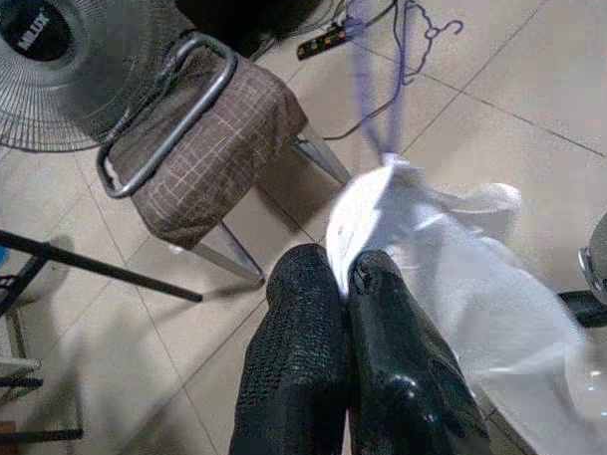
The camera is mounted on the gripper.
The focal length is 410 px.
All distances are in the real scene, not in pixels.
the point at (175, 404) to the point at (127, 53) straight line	0.865 m
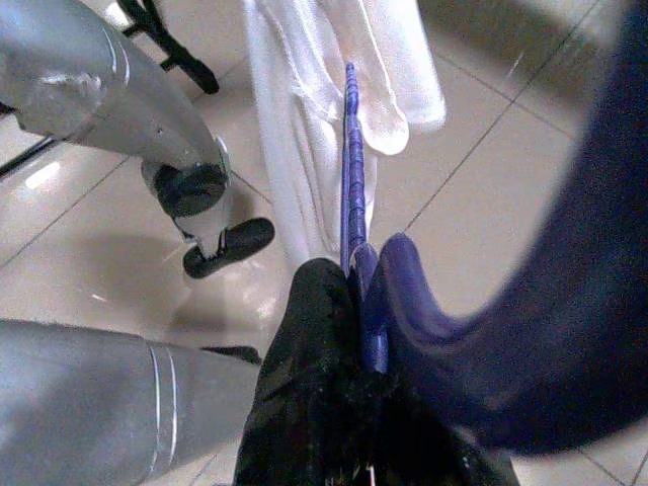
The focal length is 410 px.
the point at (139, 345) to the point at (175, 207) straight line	0.257 m
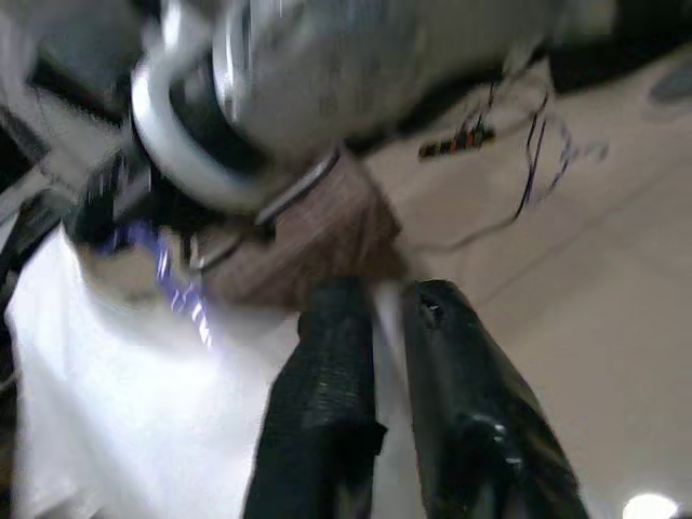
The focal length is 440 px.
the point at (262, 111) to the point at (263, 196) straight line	0.040 m
